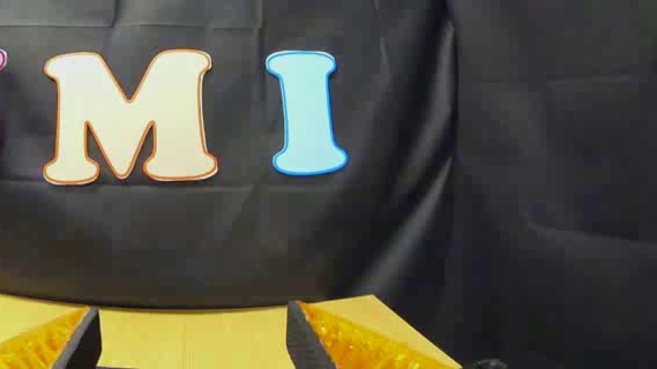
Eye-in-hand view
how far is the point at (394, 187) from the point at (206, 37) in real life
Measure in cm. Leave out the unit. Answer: 55.0
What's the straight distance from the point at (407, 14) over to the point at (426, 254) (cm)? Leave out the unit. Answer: 67.3
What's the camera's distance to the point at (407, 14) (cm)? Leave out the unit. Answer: 83.0
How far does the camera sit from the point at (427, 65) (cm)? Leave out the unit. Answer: 86.7
